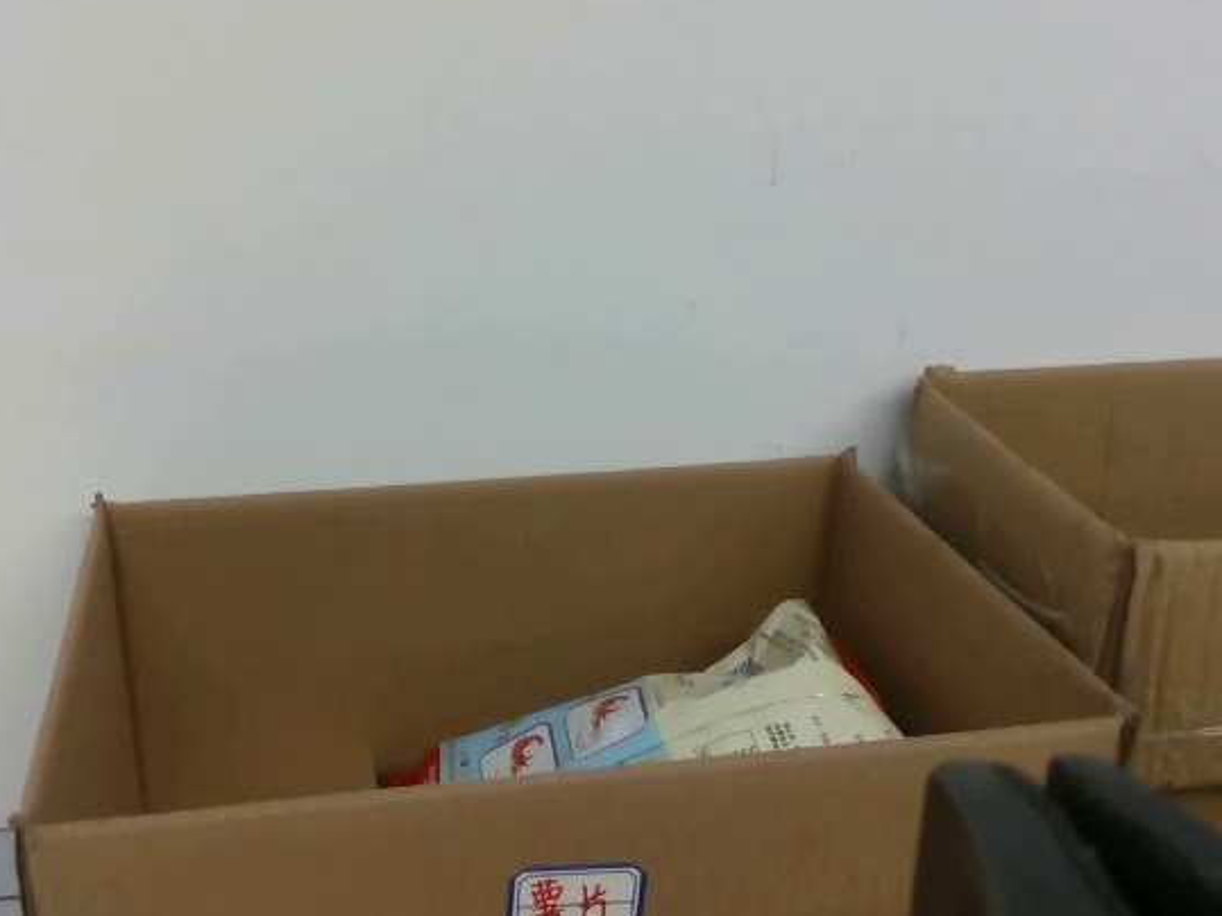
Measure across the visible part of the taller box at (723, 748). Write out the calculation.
Real size ≈ 30.2 cm
Opposite edges: (36, 756), (1119, 744)
Size in pixels = √((1119 - 36)² + (756 - 744)²) = 1083 px
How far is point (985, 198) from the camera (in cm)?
55.2
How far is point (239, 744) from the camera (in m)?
0.57
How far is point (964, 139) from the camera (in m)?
0.54
